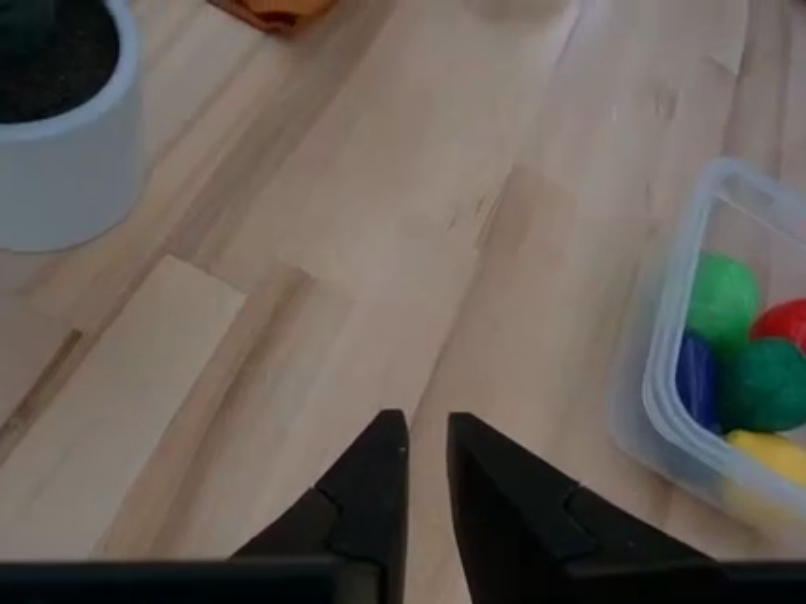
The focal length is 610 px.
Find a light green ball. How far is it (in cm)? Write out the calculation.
Location: (724, 301)
Edge pixels: (711, 347), (736, 261)
Span in pixels = sqrt((736 - 711)^2 + (347 - 261)^2) = 90 px
Physical span: about 4.6 cm
Distance = focal length * physical span / span in pixels = 610 * 4.6 / 90 = 31.2 cm
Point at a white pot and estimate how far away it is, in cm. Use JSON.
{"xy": [30, 183], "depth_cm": 21.6}
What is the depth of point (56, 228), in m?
0.244
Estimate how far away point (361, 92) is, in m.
0.345
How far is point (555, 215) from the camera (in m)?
0.353
